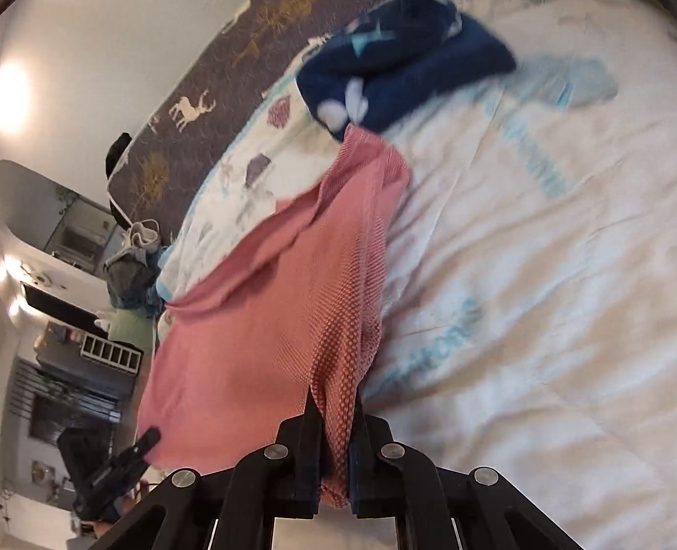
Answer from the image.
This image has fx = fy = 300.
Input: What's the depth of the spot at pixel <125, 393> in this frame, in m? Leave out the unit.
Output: 3.29
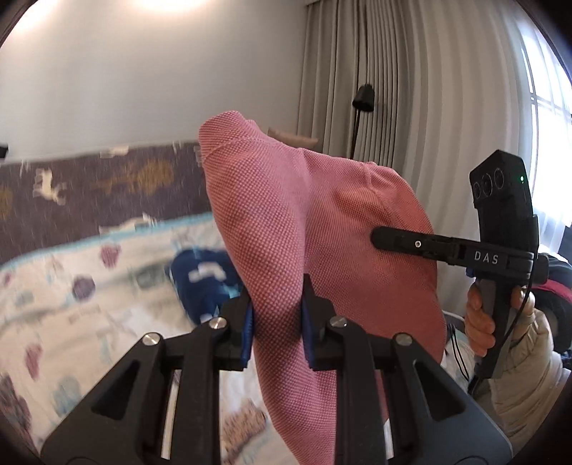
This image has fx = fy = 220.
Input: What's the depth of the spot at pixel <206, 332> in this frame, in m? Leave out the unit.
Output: 0.07
